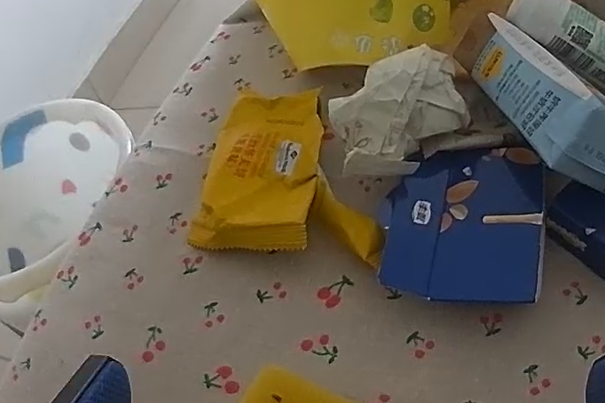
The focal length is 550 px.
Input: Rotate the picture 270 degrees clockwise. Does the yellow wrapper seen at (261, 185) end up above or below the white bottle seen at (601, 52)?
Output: below
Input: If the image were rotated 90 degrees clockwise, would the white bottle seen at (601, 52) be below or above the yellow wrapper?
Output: below
